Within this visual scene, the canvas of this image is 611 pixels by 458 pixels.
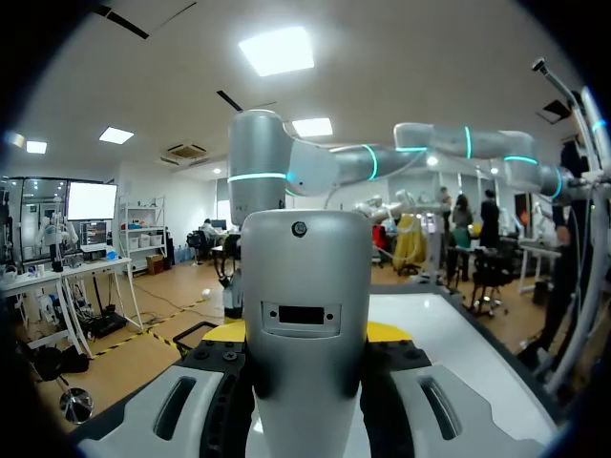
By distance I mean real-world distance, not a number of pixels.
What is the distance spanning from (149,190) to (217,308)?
3574 millimetres

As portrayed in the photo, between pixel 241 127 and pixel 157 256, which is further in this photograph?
pixel 157 256

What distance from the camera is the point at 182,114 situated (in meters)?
2.01

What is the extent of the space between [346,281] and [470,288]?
11.353 feet

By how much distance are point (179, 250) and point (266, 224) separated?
5.49 m

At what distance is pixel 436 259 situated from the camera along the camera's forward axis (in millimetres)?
1938

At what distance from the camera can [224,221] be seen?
5382 mm

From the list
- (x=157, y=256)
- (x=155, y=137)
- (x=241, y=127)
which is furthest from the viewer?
(x=157, y=256)

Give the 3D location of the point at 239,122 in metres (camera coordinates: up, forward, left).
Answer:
(0.180, 0.269, 0.112)

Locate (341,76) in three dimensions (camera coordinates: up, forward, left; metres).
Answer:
(1.768, 1.706, -0.343)

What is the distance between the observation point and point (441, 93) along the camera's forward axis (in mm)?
1645

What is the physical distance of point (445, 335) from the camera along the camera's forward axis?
35.0 centimetres

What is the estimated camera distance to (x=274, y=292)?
7.0cm

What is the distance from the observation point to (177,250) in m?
4.35

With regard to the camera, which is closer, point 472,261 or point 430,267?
point 430,267

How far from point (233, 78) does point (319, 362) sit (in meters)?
2.47

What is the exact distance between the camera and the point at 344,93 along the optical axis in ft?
6.69

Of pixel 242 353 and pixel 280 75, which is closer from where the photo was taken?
pixel 242 353

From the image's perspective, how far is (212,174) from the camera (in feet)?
16.22

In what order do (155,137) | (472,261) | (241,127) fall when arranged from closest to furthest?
(241,127) → (155,137) → (472,261)

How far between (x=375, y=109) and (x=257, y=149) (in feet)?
9.44

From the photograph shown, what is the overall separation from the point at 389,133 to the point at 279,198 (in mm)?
3647

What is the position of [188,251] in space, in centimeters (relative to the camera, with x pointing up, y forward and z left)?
(-40.2, 466.0, 322.2)
